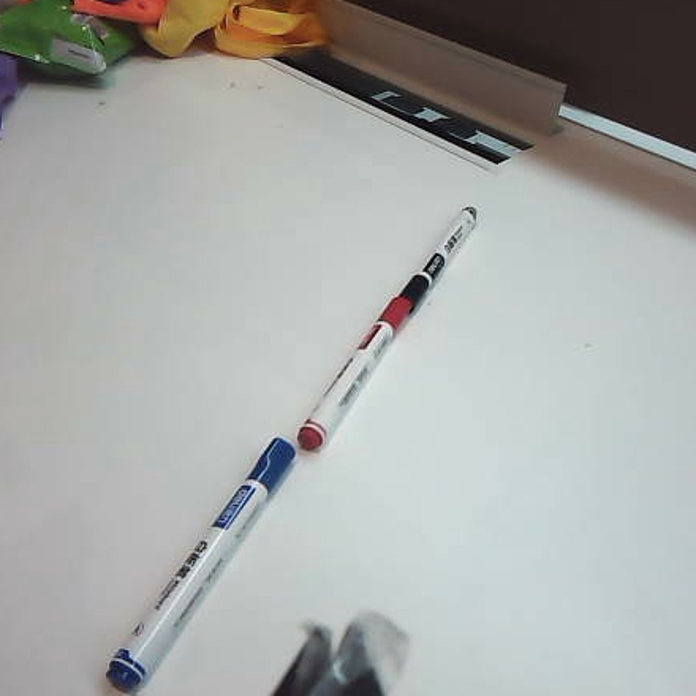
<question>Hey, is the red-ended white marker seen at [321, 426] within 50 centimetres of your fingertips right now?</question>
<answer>Yes.</answer>
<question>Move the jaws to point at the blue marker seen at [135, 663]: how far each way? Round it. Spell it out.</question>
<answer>Left: eleven centimetres / down: nineteen centimetres.</answer>
